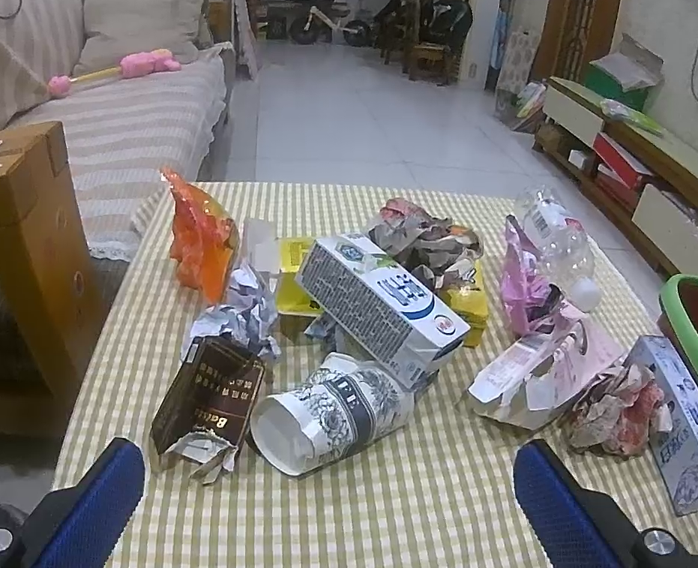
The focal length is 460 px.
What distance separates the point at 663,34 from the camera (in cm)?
152.8

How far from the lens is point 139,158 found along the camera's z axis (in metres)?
0.738

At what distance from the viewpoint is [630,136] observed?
4.809 ft

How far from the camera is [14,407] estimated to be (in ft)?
1.621

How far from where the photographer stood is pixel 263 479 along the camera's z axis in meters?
0.257

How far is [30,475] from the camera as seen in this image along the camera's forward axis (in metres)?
0.624

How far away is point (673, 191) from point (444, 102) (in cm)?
167.7

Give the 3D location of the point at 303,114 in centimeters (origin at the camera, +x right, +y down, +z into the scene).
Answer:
(-22.3, -85.8, 221.5)

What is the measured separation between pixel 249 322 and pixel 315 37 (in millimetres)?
4518

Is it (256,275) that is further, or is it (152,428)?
(256,275)

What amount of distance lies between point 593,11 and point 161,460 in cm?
270.8

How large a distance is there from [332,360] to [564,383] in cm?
15.6

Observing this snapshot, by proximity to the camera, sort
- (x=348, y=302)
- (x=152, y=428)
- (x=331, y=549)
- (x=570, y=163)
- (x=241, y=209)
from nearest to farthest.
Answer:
(x=331, y=549) < (x=152, y=428) < (x=348, y=302) < (x=241, y=209) < (x=570, y=163)

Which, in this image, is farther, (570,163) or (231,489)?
(570,163)

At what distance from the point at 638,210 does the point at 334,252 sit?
1.603 m

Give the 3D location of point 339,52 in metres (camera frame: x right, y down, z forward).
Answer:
(-0.070, -2.127, 3.855)

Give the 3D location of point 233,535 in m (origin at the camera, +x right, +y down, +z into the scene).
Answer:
(-0.063, 0.139, 0.223)

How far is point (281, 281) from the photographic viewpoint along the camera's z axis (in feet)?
1.128

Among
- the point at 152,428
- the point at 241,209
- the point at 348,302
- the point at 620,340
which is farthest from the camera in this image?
the point at 241,209

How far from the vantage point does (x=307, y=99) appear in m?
2.437

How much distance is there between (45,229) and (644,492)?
0.504m

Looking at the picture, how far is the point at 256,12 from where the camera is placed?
137.20 inches

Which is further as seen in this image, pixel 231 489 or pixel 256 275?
pixel 256 275
